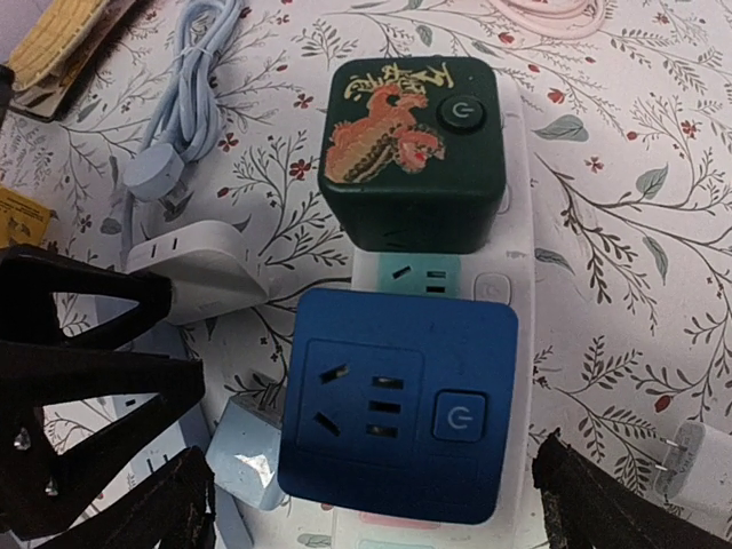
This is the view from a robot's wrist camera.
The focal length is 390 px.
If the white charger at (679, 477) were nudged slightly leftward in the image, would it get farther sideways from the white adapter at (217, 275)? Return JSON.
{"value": "no"}
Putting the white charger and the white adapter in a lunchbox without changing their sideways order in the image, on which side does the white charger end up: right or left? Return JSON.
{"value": "right"}
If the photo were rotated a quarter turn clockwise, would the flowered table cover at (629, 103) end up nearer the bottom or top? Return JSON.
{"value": "bottom"}
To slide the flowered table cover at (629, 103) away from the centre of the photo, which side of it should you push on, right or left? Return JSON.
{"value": "left"}
